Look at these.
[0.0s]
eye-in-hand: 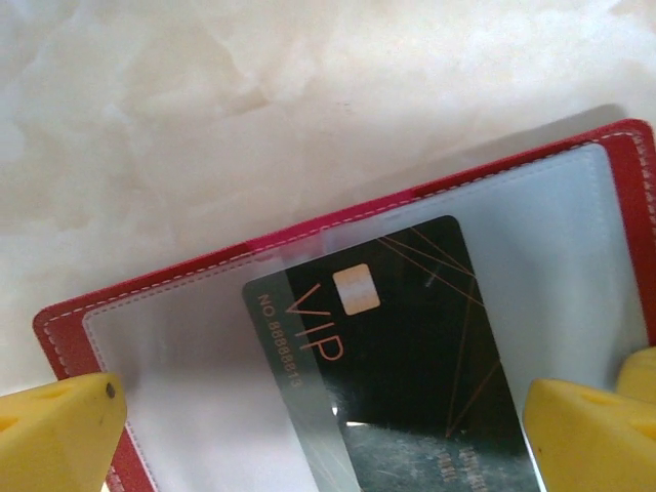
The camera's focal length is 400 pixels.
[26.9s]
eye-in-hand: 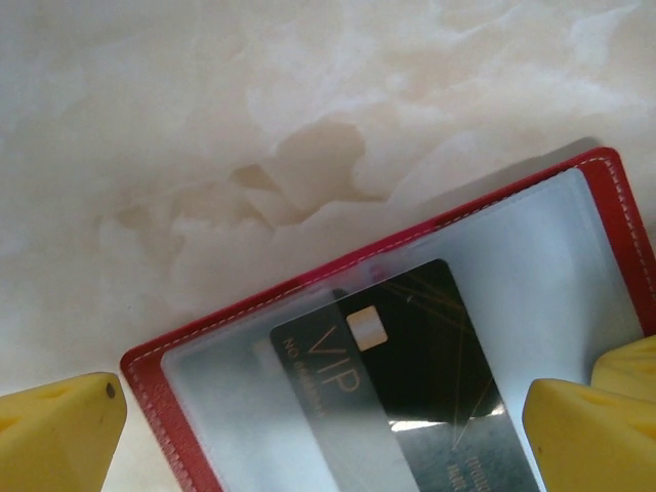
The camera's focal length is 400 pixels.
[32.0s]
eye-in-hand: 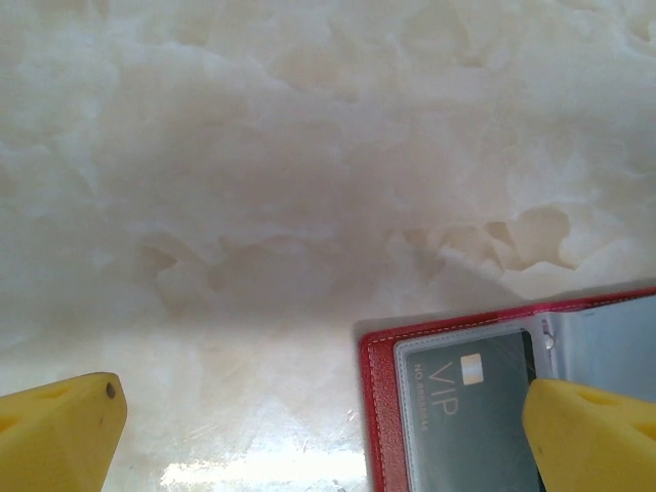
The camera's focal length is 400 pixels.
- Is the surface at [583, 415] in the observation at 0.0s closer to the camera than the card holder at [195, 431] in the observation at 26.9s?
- Yep.
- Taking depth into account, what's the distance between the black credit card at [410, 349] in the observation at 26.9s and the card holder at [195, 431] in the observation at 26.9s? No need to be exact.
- 7 cm.
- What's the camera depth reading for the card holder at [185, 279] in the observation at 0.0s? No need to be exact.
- 11 cm.
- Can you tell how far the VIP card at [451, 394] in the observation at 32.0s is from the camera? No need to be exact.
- 16 cm.
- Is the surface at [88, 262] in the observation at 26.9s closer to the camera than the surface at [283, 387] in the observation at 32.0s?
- Yep.
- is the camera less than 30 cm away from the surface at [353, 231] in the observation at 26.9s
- Yep.
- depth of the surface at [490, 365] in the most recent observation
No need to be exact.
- 16 cm.
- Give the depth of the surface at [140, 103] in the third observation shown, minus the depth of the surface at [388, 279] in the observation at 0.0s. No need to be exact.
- 4 cm.
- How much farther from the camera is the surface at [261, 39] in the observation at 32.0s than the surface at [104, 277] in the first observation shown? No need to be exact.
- 4 cm.
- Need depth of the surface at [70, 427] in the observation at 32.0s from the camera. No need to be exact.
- 8 cm.
